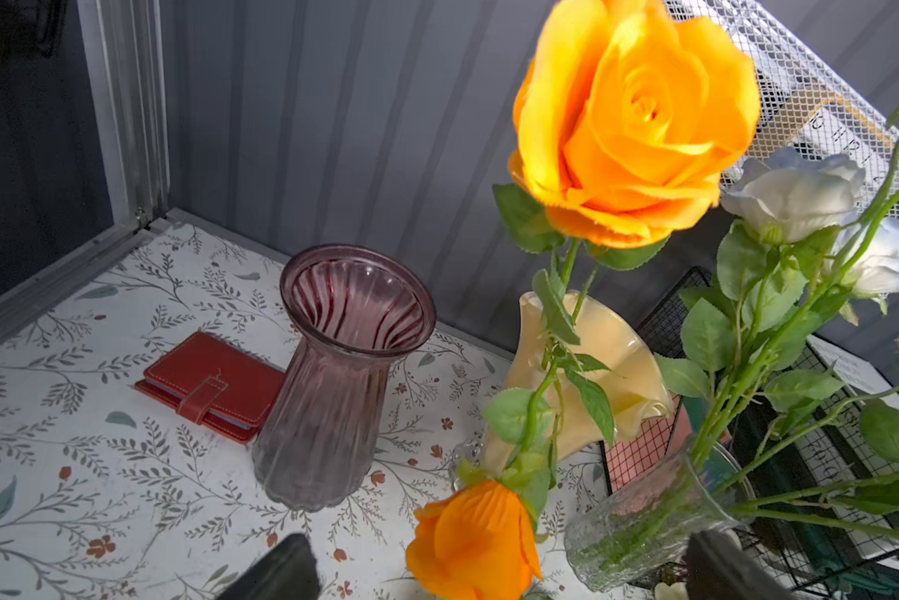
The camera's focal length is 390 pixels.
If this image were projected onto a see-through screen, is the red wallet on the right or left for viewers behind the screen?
right
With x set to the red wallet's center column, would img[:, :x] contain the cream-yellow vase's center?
no
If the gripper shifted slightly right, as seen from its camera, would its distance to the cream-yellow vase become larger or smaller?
smaller
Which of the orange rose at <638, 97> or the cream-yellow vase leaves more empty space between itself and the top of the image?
the cream-yellow vase
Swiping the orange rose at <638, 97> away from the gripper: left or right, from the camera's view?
right
